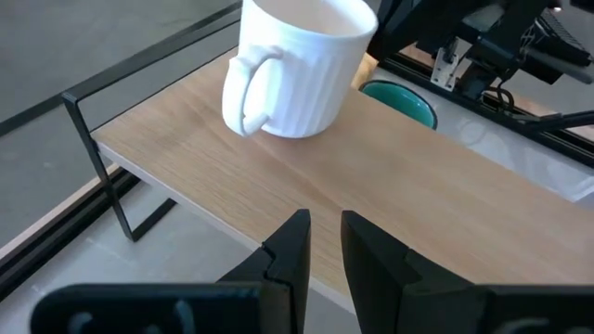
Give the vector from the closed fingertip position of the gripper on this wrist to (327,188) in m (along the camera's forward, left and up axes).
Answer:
(0.117, -0.011, 0.005)

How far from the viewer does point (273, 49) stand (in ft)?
0.573

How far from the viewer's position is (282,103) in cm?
20.2

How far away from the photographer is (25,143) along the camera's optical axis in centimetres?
143.9

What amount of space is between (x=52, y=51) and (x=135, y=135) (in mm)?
2215

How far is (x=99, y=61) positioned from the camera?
1.823 m

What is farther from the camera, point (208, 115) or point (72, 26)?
point (72, 26)

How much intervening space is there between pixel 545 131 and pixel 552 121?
25 millimetres

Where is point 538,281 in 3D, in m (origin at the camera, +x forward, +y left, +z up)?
(0.220, -0.177, -0.083)

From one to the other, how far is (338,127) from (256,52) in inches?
4.65

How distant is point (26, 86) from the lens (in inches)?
63.54

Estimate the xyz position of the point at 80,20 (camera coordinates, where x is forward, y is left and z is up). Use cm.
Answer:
(204.3, 150.8, 102.6)

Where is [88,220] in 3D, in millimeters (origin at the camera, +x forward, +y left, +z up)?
(374, 265, -63)

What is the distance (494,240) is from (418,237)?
68 millimetres

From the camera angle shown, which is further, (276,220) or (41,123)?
(41,123)

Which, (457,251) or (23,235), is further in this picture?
(23,235)

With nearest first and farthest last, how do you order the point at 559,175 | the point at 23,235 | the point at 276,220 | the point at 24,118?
the point at 276,220 → the point at 23,235 → the point at 559,175 → the point at 24,118

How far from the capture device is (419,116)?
431 millimetres

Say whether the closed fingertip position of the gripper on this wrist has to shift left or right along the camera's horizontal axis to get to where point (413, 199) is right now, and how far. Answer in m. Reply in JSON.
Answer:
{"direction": "right", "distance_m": 0.081}

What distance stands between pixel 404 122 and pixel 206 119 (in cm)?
18.4

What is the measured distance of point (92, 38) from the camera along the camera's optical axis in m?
1.951

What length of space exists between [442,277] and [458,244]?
19.0 centimetres

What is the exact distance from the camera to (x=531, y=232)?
24.8cm

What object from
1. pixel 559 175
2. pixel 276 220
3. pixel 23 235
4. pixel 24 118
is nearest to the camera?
pixel 276 220

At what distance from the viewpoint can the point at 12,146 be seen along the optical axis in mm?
1413

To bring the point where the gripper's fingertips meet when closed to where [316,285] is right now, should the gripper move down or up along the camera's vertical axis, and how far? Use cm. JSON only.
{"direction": "down", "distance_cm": 5.2}

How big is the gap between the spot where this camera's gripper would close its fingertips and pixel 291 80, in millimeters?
109
